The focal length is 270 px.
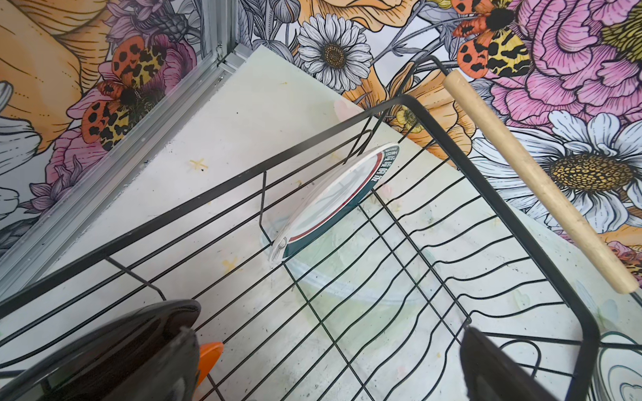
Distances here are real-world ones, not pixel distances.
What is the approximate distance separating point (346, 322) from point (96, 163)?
0.387 meters

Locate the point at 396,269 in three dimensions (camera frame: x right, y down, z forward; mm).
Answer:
(111, 94, 387)

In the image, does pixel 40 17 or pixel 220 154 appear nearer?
pixel 40 17

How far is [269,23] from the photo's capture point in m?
0.441

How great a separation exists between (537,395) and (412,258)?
13.79 inches

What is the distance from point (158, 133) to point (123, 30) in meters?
0.118

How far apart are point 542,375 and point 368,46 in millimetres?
536

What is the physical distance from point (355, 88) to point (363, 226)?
9.19 inches

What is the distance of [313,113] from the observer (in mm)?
452

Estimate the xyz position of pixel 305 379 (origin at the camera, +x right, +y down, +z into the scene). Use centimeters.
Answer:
(-1.7, 18.8, 30.5)

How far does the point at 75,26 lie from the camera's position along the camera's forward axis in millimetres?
259

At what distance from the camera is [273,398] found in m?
0.291

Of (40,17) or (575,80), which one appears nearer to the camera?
(40,17)

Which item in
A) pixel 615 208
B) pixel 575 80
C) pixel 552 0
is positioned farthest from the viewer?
pixel 615 208

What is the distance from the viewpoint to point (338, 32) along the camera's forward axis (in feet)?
1.325

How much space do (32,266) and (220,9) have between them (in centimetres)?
40.5

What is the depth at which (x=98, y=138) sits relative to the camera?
354 millimetres

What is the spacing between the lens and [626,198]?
420 millimetres

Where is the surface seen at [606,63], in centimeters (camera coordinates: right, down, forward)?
(34.3, -15.3, 30.1)

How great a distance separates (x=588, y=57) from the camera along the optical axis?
303 millimetres

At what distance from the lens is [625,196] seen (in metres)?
0.418

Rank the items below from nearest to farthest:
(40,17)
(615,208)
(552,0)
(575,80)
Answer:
1. (40,17)
2. (552,0)
3. (575,80)
4. (615,208)

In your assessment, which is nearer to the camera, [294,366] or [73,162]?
[294,366]
